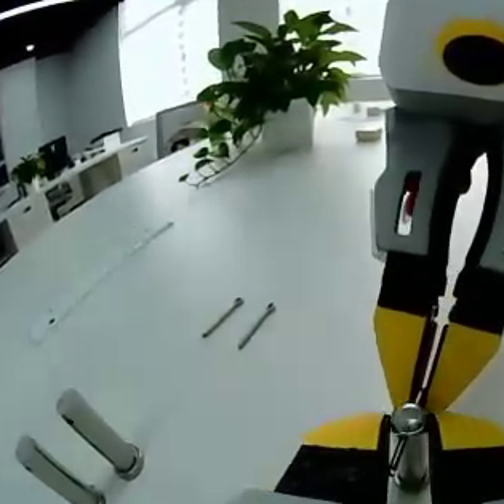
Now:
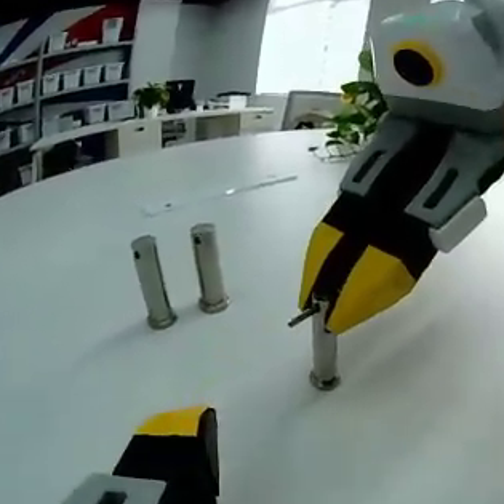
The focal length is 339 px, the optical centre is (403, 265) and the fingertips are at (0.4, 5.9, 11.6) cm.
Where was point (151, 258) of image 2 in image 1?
[41, 462]
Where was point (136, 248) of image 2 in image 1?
[22, 459]
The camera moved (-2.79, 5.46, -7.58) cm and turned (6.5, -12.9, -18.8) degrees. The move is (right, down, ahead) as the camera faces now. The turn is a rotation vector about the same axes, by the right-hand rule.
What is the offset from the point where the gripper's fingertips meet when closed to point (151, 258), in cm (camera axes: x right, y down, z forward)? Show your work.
Same point in image 1: (41, 462)
Lens distortion: too large to triangulate
Estimated depth ~ 18.4 cm
Right of the camera ~ -17.2 cm
Down from the camera ~ -0.5 cm
Offset = (right, down, depth) - fingertips = (-17.2, -0.5, 18.4) - (0.4, 5.9, 11.6) = (-17.6, -6.4, 6.8) cm
Is that point where the fingertips would close? no
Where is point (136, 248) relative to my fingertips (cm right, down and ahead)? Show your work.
Same point in image 1: (22, 459)
Lens distortion: too large to triangulate
Estimated depth ~ 17.4 cm
Right of the camera ~ -17.7 cm
Down from the camera ~ -1.1 cm
Offset = (right, down, depth) - fingertips = (-17.7, -1.1, 17.4) - (0.4, 5.9, 11.6) = (-18.1, -7.0, 5.8) cm
Is that point where the fingertips would close? no
